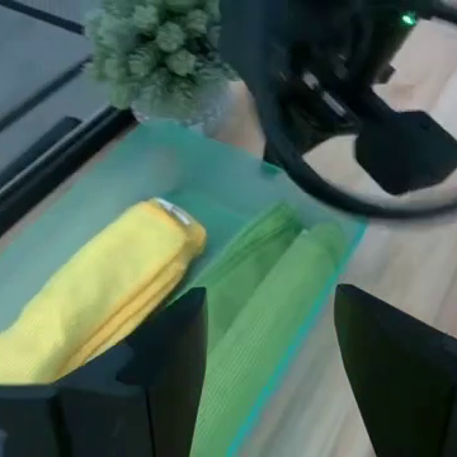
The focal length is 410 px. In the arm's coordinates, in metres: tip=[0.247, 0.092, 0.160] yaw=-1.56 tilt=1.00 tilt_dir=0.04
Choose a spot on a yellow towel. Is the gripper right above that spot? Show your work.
Yellow towel: pixel (104, 291)
Spot straight below the gripper: (261, 435)
Offset right in the image ≈ -0.099 m
Offset up in the image ≈ 0.080 m
Image right, in the arm's axes = (cos(yaw), sin(yaw)) = (cos(-1.56), sin(-1.56)) = (0.011, -1.000)
Image up, in the arm's axes = (-sin(yaw), cos(yaw)) = (1.000, 0.011)
Move = offset right · image right + offset up · image up = -0.099 · (0.011, -1.000) + 0.080 · (1.000, 0.011) = (0.079, 0.100) m
New position = tip + move = (0.247, 0.092) + (0.079, 0.100) = (0.326, 0.192) m
Distance to move = √(0.079² + 0.100²) = 0.127 m
Lined up (within 0.02 m)? 0.127 ≥ 0.02, so no
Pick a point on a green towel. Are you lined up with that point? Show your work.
Green towel: pixel (268, 239)
Spot straight below the gripper: (261, 435)
Offset right in the image ≈ 0.009 m
Offset up in the image ≈ 0.123 m
Image right, in the arm's axes = (cos(yaw), sin(yaw)) = (cos(-1.56), sin(-1.56)) = (0.011, -1.000)
Image up, in the arm's axes = (-sin(yaw), cos(yaw)) = (1.000, 0.011)
Move = offset right · image right + offset up · image up = 0.009 · (0.011, -1.000) + 0.123 · (1.000, 0.011) = (0.123, -0.008) m
New position = tip + move = (0.247, 0.092) + (0.123, -0.008) = (0.370, 0.084) m
Distance to move = √(0.123² + (-0.008)²) = 0.123 m
Lined up (within 0.02 m)? 0.123 ≥ 0.02, so no
